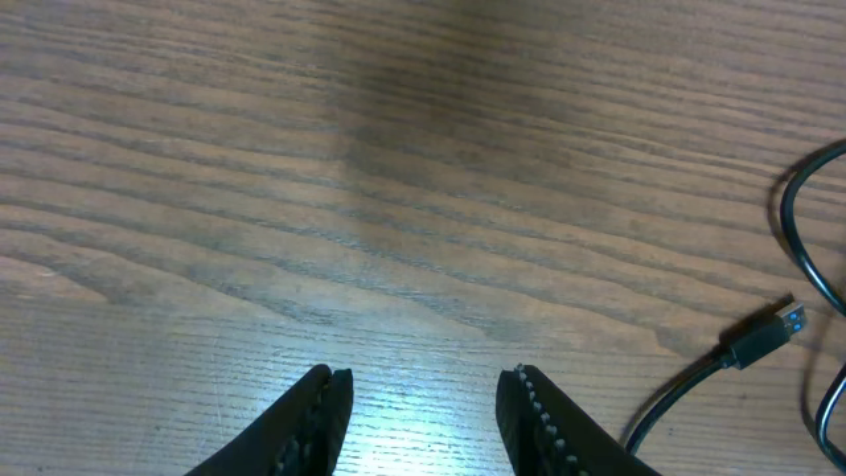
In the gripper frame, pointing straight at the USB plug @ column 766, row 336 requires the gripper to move down.
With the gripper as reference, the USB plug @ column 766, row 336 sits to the right.
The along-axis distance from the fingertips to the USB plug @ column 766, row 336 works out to 86mm.
